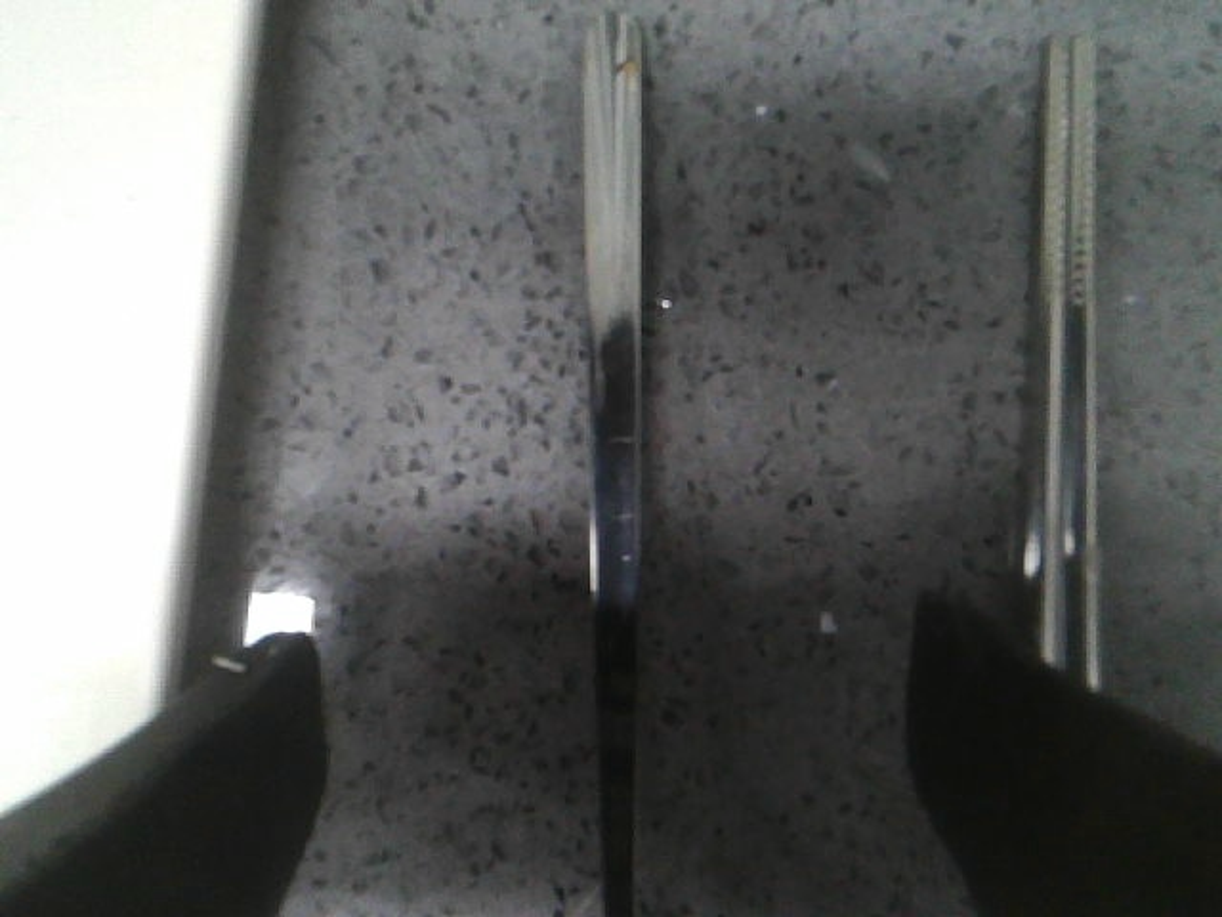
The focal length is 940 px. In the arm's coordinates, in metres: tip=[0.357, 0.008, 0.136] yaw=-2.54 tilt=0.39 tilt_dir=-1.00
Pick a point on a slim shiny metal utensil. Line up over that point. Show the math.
Slim shiny metal utensil: pixel (613, 39)
Going straight down, the gripper lands at: (626, 663)
Error right in the image ≈ 0.000 m
Error up in the image ≈ 0.091 m
Image right, in the arm's axes = (cos(yaw), sin(yaw)) = (cos(-2.54), sin(-2.54)) = (-0.824, -0.566)
Image up, in the arm's axes = (-sin(yaw), cos(yaw)) = (0.566, -0.824)
Move = error right * image right + error up * image up = 0.000 * (-0.824, -0.566) + 0.091 * (0.566, -0.824) = (0.052, -0.075) m
Goal = tip + move = (0.357, 0.008) + (0.052, -0.075) = (0.409, -0.067) m
Distance to move = sqrt(0.052^2 + (-0.075)^2) = 0.091 m
Lined up before moving (within 0.02 m)? 0.091 >= 0.02, so no
